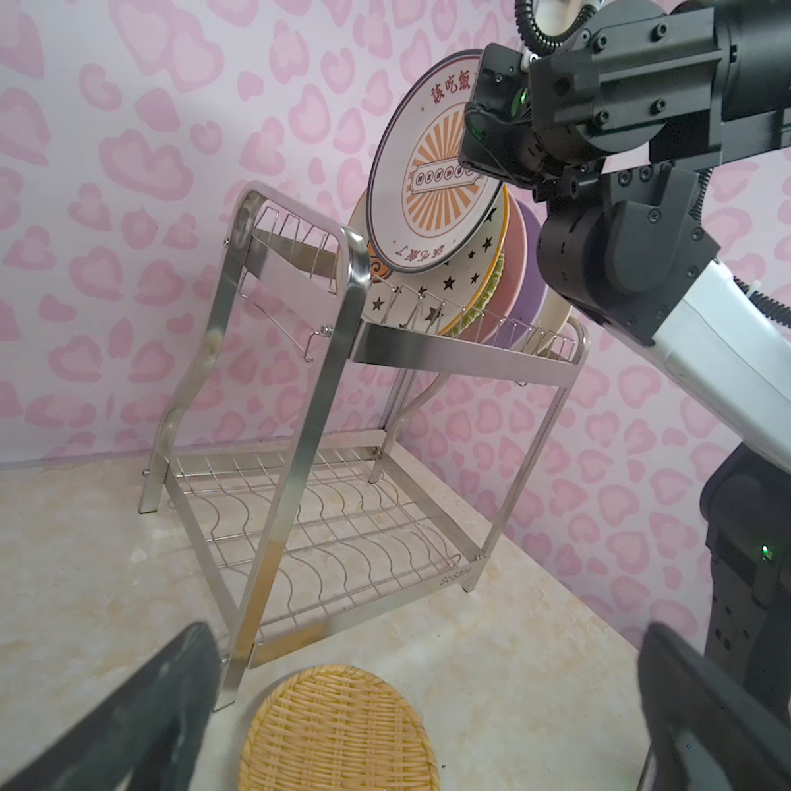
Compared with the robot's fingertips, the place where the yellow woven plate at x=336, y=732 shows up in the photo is lower.
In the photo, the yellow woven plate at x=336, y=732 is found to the left of the gripper.
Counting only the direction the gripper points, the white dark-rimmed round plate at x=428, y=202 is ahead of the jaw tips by 43.5 centimeters.
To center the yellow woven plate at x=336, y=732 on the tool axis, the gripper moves 8.3 centimeters to the left and 36.6 centimeters down.
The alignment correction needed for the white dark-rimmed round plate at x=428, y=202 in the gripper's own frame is 0.4 centimeters to the right and 4.7 centimeters up.
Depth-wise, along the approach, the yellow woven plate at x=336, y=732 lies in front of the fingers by 17.5 centimeters.
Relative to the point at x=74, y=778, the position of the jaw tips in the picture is higher.
